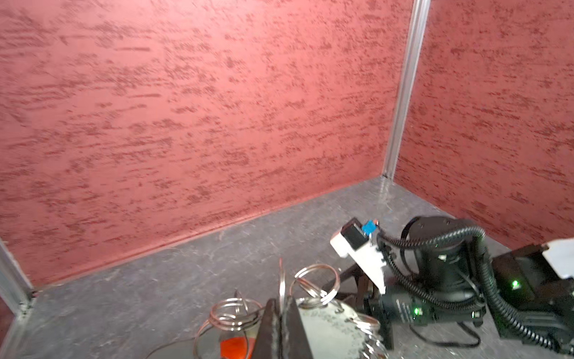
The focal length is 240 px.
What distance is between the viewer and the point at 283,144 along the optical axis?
0.745m

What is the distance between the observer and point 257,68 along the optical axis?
1.996 ft

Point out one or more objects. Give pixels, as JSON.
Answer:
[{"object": "keyring", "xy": [233, 317]}]

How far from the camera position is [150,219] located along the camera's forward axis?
0.648 meters

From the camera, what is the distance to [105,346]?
1.497ft

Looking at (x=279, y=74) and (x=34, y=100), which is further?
(x=279, y=74)

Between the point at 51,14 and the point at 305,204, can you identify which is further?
the point at 305,204

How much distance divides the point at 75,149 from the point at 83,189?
9.1 centimetres

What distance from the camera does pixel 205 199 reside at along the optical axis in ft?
2.296

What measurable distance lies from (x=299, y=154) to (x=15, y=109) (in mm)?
658

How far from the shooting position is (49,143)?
478mm

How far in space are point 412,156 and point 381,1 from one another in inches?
20.34

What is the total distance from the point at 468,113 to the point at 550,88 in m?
0.176

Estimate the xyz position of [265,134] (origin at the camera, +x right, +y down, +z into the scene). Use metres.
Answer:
(-0.064, -0.124, 0.700)

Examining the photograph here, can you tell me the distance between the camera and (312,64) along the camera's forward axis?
677 millimetres

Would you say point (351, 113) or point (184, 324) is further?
point (351, 113)

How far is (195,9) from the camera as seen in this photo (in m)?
0.496

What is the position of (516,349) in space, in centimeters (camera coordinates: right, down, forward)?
(42.2, 29.1, 46.3)
